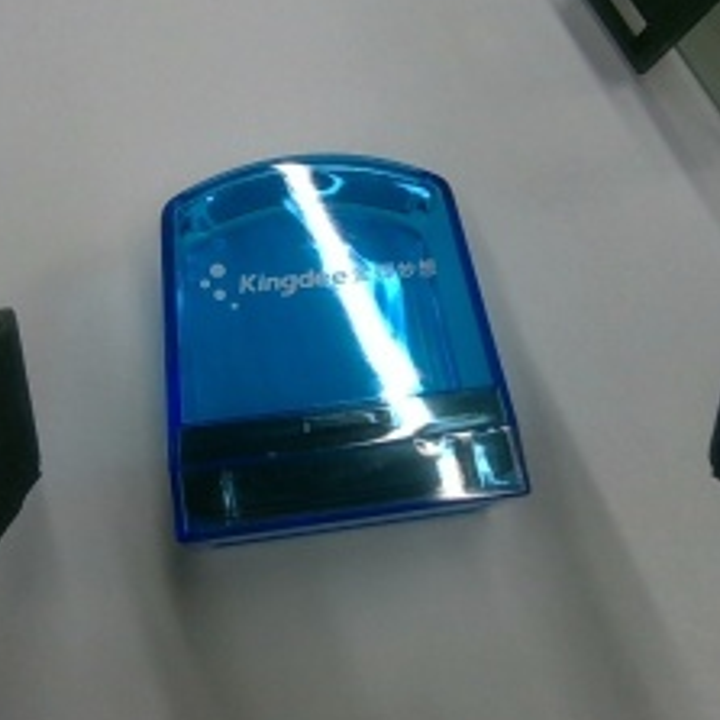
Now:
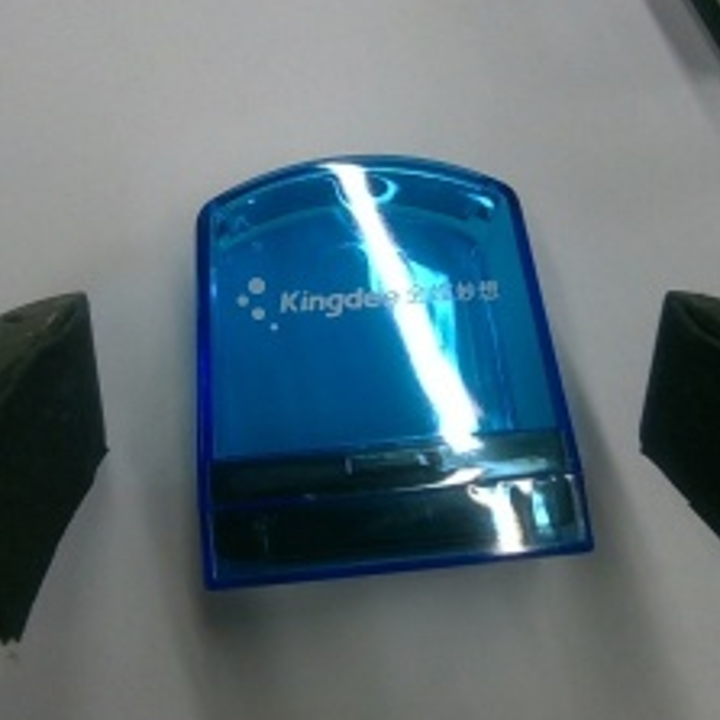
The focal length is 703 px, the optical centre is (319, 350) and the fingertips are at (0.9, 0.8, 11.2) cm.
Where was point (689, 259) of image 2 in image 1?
[611, 244]
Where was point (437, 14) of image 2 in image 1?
[377, 34]
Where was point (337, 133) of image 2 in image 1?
[289, 139]
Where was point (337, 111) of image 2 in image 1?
[290, 119]
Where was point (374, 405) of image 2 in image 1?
[325, 372]
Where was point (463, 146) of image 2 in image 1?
[404, 148]
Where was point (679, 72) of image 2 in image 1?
[594, 81]
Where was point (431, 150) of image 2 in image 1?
[374, 150]
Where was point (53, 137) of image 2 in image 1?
[25, 150]
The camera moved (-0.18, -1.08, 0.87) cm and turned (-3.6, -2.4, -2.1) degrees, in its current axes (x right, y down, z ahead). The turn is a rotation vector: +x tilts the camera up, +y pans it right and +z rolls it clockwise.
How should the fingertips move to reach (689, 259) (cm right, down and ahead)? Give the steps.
Same point in image 1: (611, 244)
Lens distortion: small
Without the rotation = (611, 244) rotated by (3.6, 2.4, 2.1) degrees = (654, 208)
Parallax in y = 208 - 259 = -51 px
Pixels from centre = 208 - 350 = -142 px
Depth = (focal length * move down - pixels from centre * move ahead) / parallax = (703 * (-1.08) - (-142) * 0.87) / (-51) = (-759.24 - (-123.54)) / (-51) = -635.7 / (-51) = 12.5 cm
Right of the camera = (x - centre x) * depth / focal length = (689 - 319) * 12.5 / 703 = 6.6 cm
Down from the camera = (y - centre y) * depth / focal length = (259 - 350) * 12.5 / 703 = -1.6 cm
Offset = (right, down, depth) - fingertips = (6.6, -1.6, 12.5) - (0.9, 0.8, 11.2) = (5.7, -2.4, 1.3) cm
Would closing now pinch that exact spot? no
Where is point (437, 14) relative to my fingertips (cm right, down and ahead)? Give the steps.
Same point in image 1: (377, 34)
Lens distortion: small
Without the rotation = (377, 34) rotated by (3.6, 2.4, 2.1) degrees = (422, -19)
Parallax in y = -19 - 14 = -33 px
Pixels from centre = -19 - 350 = -369 px
Depth = (focal length * move down - pixels from centre * move ahead) / parallax = (703 * (-1.08) - (-369) * 0.87) / (-33) = (-759.24 - (-321.03)) / (-33) = -438.21 / (-33) = 13.3 cm
Right of the camera = (x - centre x) * depth / focal length = (437 - 319) * 13.3 / 703 = 2.2 cm
Down from the camera = (y - centre y) * depth / focal length = (14 - 350) * 13.3 / 703 = -6.4 cm
Offset = (right, down, depth) - fingertips = (2.2, -6.4, 13.3) - (0.9, 0.8, 11.2) = (1.3, -7.2, 2.1) cm
Would closing now pinch that exact spot? no
